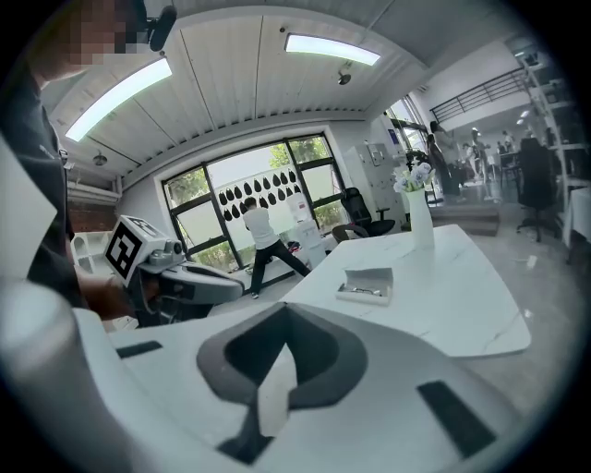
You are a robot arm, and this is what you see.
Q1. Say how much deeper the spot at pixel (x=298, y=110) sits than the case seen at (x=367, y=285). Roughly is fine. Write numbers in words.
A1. one hundred seventy-four centimetres

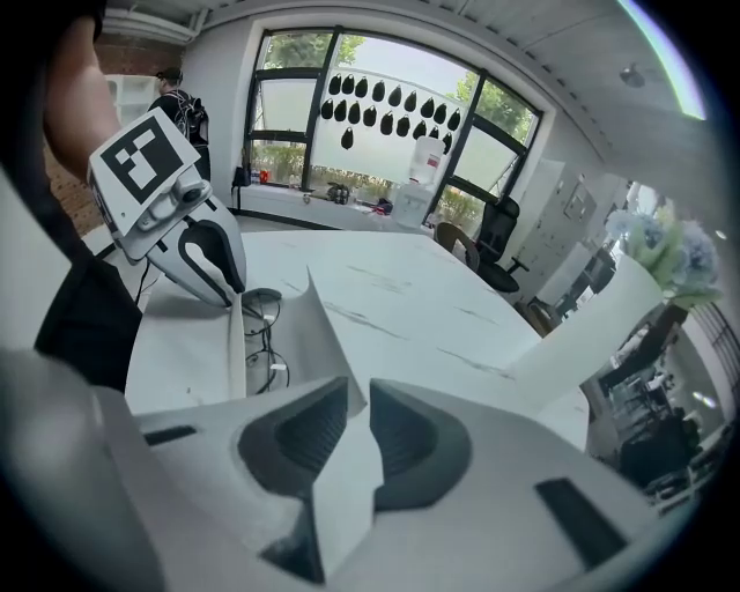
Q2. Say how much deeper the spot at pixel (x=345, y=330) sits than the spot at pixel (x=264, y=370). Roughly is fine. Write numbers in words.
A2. seven centimetres

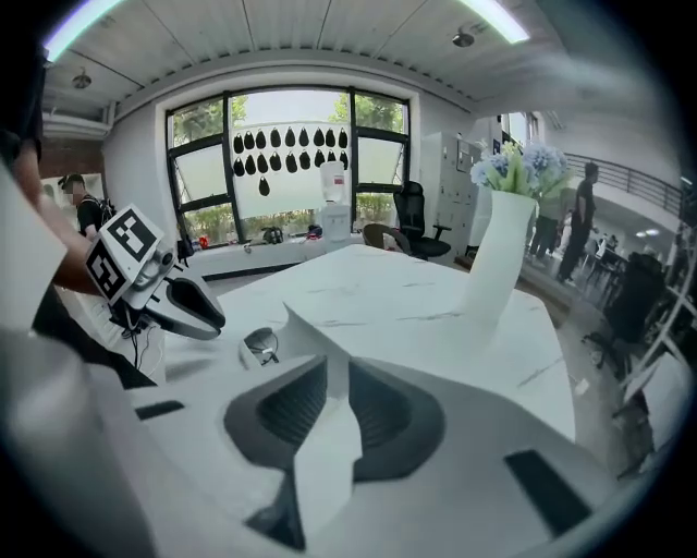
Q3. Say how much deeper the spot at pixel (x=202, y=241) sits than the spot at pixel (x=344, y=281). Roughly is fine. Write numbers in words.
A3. one hundred fifty-three centimetres

